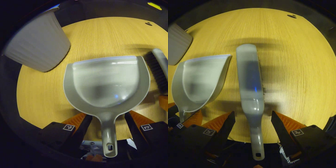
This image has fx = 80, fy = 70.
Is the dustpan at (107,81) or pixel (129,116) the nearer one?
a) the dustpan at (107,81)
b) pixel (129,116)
b) pixel (129,116)

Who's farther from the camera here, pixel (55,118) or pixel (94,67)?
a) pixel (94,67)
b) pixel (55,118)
b) pixel (55,118)

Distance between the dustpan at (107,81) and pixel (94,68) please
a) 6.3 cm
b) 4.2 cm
b) 4.2 cm

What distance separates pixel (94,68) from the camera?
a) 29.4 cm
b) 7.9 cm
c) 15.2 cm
c) 15.2 cm

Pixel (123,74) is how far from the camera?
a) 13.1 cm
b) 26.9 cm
a) 13.1 cm

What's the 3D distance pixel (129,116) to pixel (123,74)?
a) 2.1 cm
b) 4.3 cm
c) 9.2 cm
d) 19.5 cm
c) 9.2 cm

